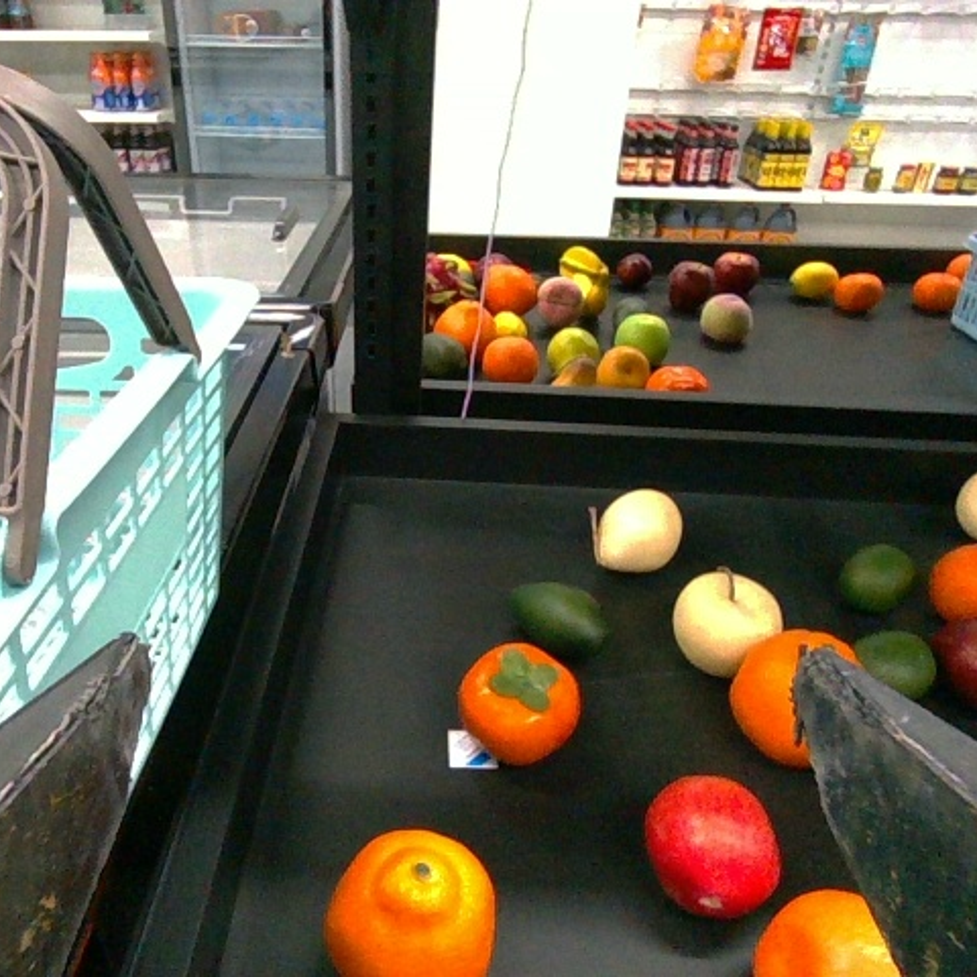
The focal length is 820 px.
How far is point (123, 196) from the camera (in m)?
0.260
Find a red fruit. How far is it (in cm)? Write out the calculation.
Location: (709, 833)
Opposite edges: (712, 776), (712, 916)
Size in pixels = 916 - 776 = 140 px
Real size ≈ 8.0 cm
Depth = focal length × real size / size in pixels = 820 × 8.0 / 140 = 46.9 cm
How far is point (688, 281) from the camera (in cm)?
147.1
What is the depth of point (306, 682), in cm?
66.4
